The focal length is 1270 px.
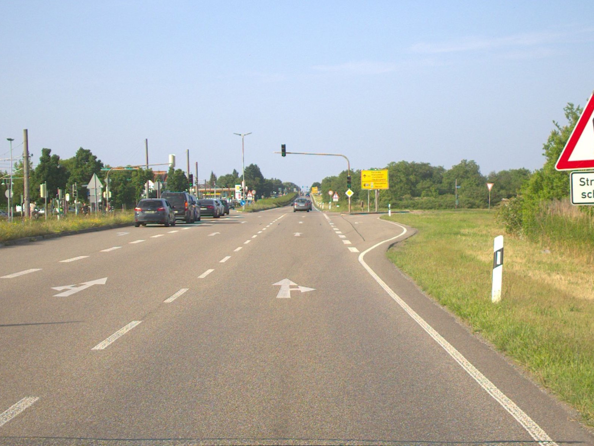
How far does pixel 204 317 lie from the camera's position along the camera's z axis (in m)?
16.0

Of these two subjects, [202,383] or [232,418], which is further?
[202,383]

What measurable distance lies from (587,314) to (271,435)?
861 centimetres

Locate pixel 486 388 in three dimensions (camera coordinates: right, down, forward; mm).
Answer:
(1503, 1302, 10117)

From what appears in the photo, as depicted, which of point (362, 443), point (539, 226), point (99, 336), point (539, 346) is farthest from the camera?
point (539, 226)

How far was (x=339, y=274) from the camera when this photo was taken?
2502cm

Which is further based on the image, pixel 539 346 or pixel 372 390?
pixel 539 346

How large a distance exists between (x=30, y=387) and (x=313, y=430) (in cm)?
291

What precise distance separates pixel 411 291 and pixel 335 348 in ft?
26.6

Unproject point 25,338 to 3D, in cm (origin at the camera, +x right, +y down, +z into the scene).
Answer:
(-289, 122, 1352)

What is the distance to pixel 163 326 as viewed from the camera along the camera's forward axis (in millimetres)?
14839

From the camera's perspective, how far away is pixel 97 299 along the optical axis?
18.5 m

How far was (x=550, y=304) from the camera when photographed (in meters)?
16.7

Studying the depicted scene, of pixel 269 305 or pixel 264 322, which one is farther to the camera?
pixel 269 305

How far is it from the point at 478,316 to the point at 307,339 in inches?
110

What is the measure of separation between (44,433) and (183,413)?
1.16 meters

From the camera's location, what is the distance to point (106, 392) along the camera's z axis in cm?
986

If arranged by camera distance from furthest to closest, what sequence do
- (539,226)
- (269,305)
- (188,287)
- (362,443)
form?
(539,226) > (188,287) > (269,305) > (362,443)

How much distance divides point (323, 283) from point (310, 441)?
14.7 meters

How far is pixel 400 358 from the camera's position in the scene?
12169 millimetres

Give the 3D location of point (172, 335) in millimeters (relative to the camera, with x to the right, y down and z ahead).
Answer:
(-1357, 1217, 13844)

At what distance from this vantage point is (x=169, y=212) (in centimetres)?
6479

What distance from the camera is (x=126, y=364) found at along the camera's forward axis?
1141 cm
